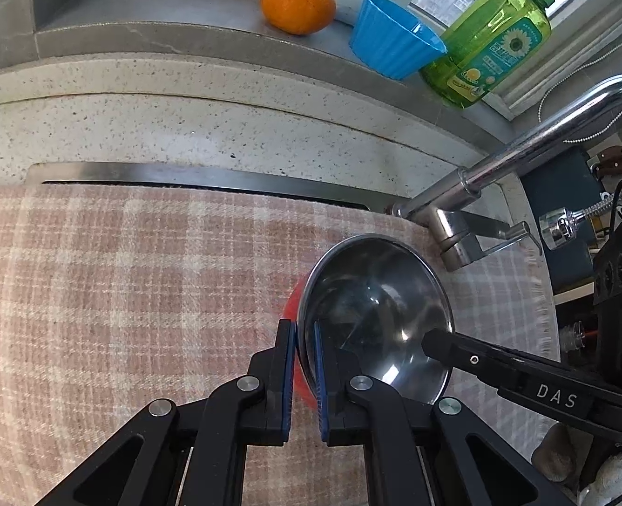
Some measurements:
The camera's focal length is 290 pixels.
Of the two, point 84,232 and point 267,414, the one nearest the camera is point 267,414.
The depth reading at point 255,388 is 3 inches.
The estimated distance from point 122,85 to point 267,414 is 13 inches.
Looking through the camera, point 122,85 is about 8 inches away.
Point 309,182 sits 11 inches from the camera.
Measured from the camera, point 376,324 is 7 inches away.
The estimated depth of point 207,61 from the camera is 9 inches.
